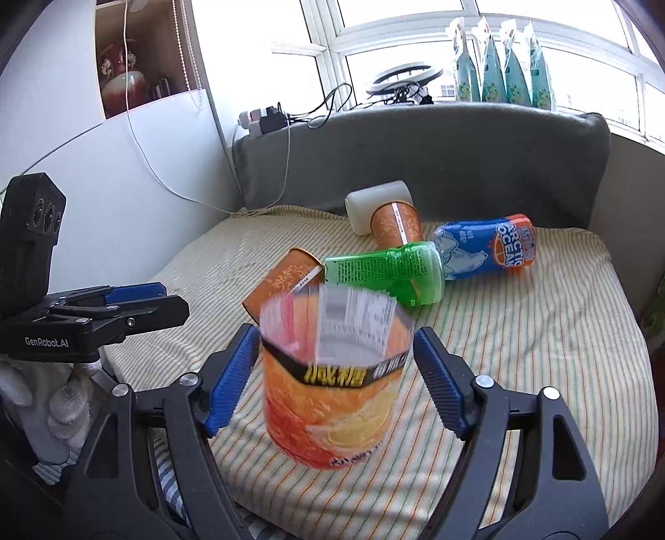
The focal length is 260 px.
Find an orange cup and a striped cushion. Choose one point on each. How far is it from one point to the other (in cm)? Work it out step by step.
Orange cup: at (395, 222), depth ≈ 30.5 cm
Striped cushion: at (499, 329), depth ≈ 20.6 cm
Gap in the image plane ≈ 14.3 cm
Depth gap = 30.5 - 20.6 = 9.9 cm
Straight-line distance = √(gap in the image plane² + depth gap²) = √(14.3² + 9.9²) = 17.4 cm
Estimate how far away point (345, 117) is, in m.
0.426
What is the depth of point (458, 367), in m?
0.081
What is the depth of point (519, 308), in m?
0.217
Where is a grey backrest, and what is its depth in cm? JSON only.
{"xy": [467, 160], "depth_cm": 35.9}
